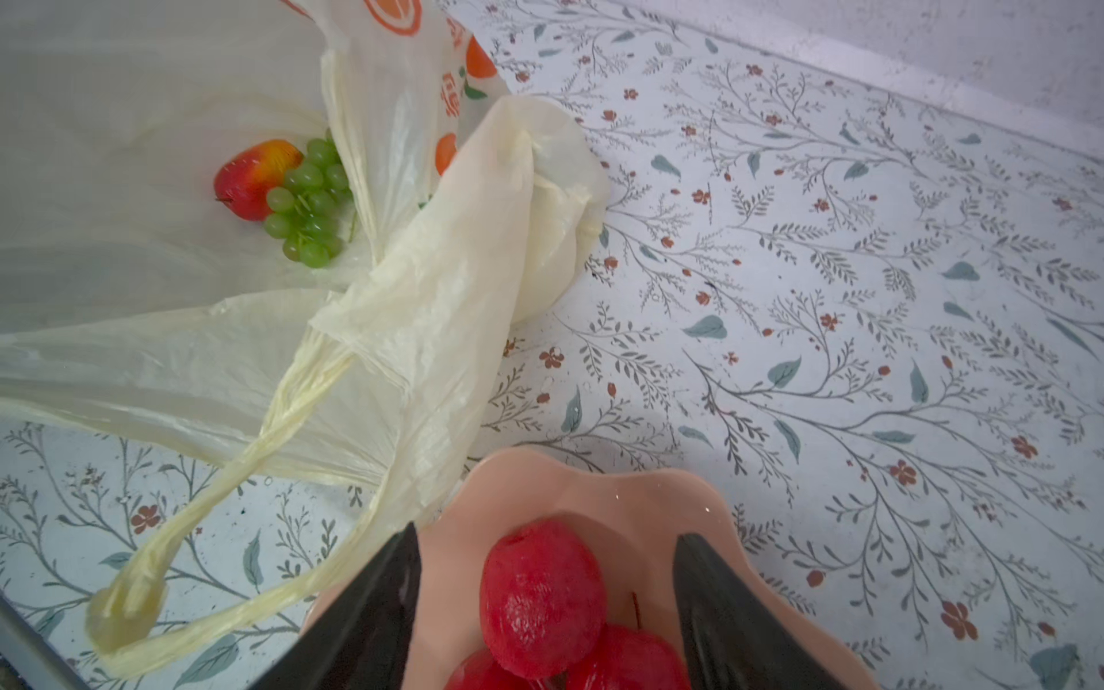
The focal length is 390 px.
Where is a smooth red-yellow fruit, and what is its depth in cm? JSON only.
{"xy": [257, 175], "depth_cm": 30.1}
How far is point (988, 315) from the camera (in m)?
0.309
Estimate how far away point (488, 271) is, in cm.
19.3
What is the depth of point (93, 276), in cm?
22.2
